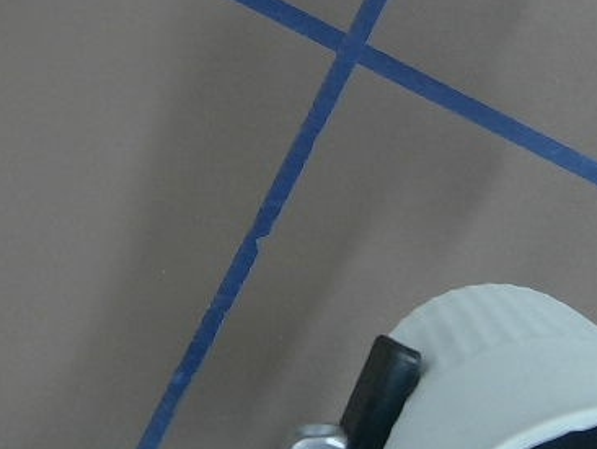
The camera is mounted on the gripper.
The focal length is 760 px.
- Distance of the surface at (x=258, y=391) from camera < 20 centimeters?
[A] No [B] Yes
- [A] No
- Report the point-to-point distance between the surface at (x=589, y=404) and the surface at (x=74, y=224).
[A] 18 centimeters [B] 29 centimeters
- [B] 29 centimeters
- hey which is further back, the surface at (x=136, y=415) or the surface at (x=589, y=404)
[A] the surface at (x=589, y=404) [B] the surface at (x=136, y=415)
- [B] the surface at (x=136, y=415)
